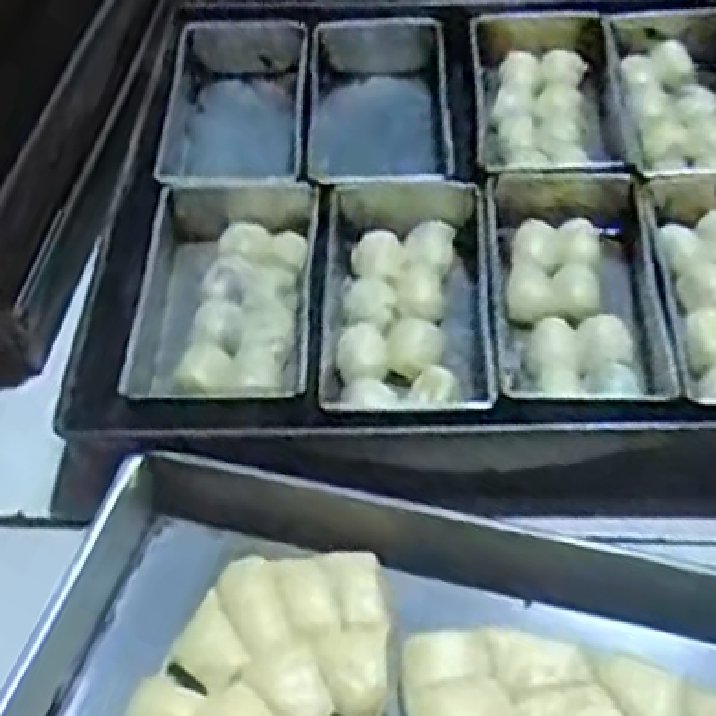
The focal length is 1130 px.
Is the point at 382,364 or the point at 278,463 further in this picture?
the point at 382,364

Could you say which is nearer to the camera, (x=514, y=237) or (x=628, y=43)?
(x=514, y=237)

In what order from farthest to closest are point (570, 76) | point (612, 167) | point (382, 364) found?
point (570, 76) > point (612, 167) > point (382, 364)

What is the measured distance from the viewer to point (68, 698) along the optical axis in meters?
0.568

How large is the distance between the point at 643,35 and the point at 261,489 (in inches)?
20.00

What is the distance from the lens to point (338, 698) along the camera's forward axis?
1.785 feet

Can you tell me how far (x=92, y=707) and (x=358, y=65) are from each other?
1.876ft

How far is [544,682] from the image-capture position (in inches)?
21.56

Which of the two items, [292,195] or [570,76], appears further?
[570,76]

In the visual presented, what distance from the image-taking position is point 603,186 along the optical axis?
0.769 m

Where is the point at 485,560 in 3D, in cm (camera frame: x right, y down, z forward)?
(6.7, 10.6, 58.8)

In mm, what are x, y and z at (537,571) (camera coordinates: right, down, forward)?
(92, 110, 579)

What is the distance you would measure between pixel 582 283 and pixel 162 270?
27.8 cm

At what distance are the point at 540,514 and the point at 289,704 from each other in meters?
0.187

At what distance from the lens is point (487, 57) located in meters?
0.932

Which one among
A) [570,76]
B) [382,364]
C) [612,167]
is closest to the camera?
[382,364]

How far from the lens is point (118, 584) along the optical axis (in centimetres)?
61.4

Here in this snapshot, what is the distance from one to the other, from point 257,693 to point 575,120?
0.508 meters

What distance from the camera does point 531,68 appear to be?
35.51 inches

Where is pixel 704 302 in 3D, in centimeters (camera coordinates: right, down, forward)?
(21.4, -3.4, 70.6)

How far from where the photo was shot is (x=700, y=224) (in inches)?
30.04

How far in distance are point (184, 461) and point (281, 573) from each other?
0.262 ft

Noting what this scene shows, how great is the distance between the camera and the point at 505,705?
0.538 meters
